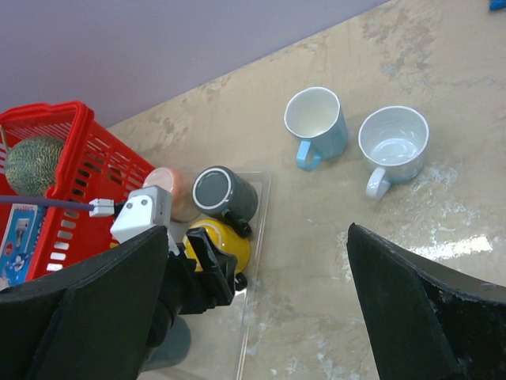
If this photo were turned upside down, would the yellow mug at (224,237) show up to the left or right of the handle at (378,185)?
right
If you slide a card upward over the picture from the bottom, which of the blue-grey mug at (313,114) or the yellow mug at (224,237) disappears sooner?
the yellow mug
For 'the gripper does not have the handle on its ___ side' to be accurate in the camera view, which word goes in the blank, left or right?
left
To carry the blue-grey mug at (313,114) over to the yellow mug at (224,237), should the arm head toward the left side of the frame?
yes
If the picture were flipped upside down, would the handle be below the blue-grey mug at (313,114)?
no
